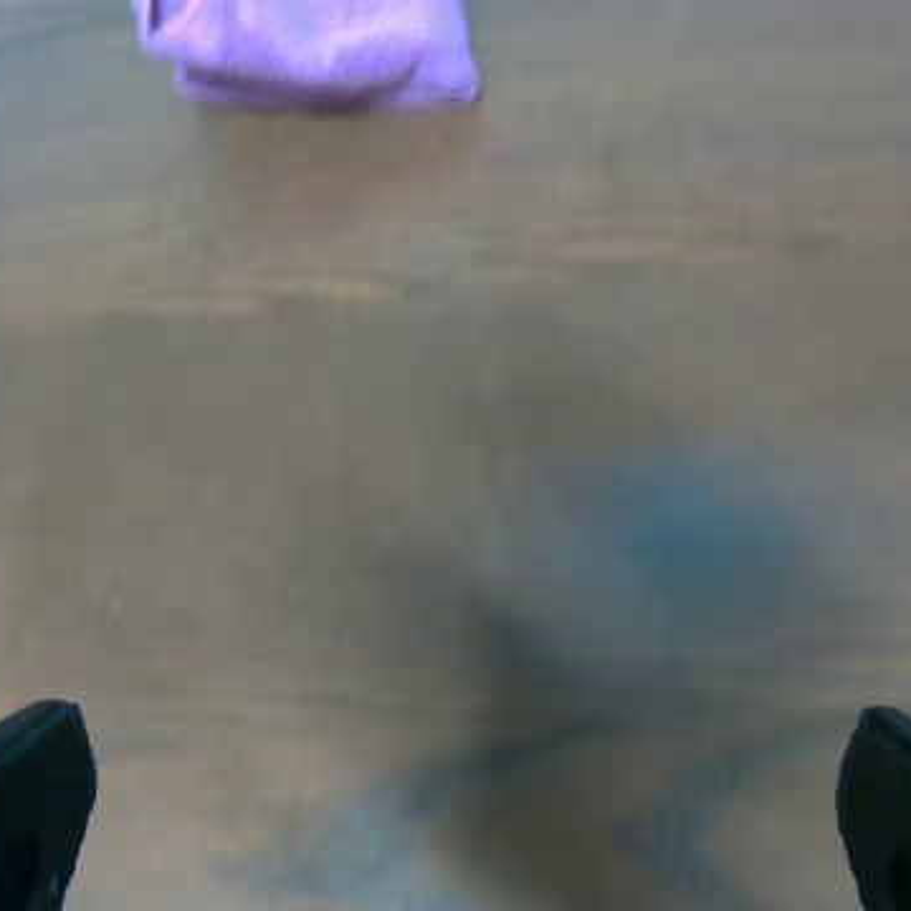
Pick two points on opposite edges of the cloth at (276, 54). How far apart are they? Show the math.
Physical span ~ 15.0 cm
Endpoints: (150, 54), (471, 54)
Span in the image = 471 - 150 = 321 px
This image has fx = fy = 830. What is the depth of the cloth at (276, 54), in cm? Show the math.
Distance from the camera = focal length * physical span / span in the image = 830 * 15.0 / 321 = 38.8 cm
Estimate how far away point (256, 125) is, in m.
0.42
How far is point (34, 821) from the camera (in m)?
0.09
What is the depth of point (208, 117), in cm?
43.4
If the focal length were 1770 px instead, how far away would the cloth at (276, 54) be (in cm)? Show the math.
Distance from the camera = focal length * physical span / span in the image = 1770 * 15.0 / 321 = 82.7 cm
